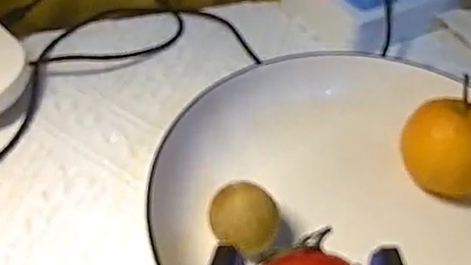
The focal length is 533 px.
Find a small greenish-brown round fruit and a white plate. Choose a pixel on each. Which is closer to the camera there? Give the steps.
Small greenish-brown round fruit: pixel (243, 217), depth ≈ 18.4 cm
White plate: pixel (352, 111), depth ≈ 25.0 cm
Compare the depths: 18.4 < 25.0
Answer: small greenish-brown round fruit
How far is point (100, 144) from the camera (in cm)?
23.0
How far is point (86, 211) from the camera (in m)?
0.201
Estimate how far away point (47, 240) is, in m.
0.188
